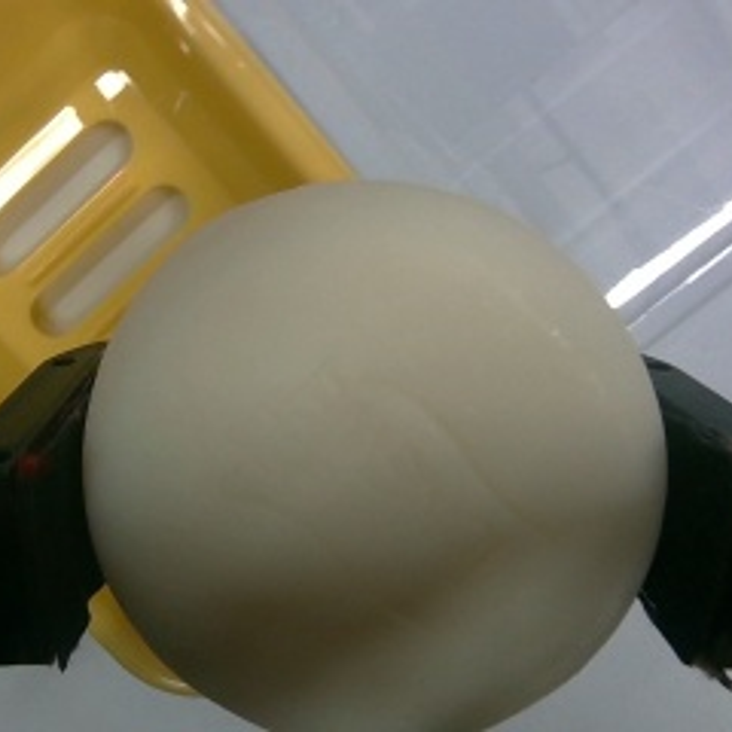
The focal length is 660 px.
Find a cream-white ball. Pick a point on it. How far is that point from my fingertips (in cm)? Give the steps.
Where the fingertips would meet: pixel (346, 410), depth ≈ 11.4 cm
Cream-white ball: pixel (376, 459), depth ≈ 6.7 cm
Ahead = object depth − fingertip depth = 6.7 − 11.4 = -4.7 cm
Right of the fingertips ≈ -0.1 cm
Down from the fingertips ≈ 0.2 cm
Total distance = √(ahead² + right² + down²) = √((-4.7)² + (-0.1)² + 0.2²) = 4.7 cm
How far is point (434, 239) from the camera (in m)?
0.070
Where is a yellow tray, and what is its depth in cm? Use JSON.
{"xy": [44, 129], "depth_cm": 13.4}
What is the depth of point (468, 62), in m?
0.143
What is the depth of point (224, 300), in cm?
7.0
